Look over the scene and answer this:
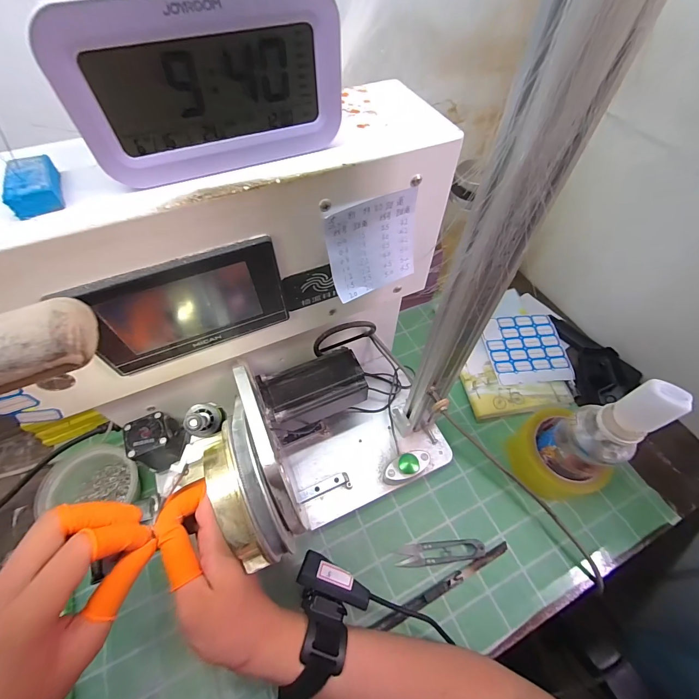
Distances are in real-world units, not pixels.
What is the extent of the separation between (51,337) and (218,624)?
0.813 ft

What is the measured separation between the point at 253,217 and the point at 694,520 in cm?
71.4

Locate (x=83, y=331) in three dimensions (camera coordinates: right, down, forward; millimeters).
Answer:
(-85, -6, 110)

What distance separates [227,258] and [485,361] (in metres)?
0.415

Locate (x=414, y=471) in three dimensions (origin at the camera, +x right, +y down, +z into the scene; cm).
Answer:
(7.6, 14.2, 40.2)

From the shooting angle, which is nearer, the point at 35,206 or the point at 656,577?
the point at 35,206

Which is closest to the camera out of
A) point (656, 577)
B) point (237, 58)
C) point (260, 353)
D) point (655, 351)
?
point (237, 58)

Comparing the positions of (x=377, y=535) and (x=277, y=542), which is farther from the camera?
(x=377, y=535)

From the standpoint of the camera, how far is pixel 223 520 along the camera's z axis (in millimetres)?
246

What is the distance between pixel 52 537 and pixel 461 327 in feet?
1.026

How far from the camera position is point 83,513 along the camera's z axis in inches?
9.47

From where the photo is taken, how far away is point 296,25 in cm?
16.9

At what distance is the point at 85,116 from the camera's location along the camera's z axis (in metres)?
0.162

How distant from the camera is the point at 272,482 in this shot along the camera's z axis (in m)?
0.247

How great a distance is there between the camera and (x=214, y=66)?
0.168 metres

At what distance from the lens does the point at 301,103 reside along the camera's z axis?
0.197 m

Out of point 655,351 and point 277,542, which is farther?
point 655,351

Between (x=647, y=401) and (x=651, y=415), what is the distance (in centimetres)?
1.3

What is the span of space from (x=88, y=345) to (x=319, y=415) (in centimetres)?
31.4

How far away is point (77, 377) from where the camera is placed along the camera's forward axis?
0.836 ft

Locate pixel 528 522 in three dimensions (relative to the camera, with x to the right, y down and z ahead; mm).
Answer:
(212, 205, 410)

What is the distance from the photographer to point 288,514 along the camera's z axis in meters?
0.261

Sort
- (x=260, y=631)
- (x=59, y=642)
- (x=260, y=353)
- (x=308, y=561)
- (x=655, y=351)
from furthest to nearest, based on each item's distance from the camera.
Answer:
(x=655, y=351) > (x=260, y=353) > (x=308, y=561) > (x=260, y=631) > (x=59, y=642)
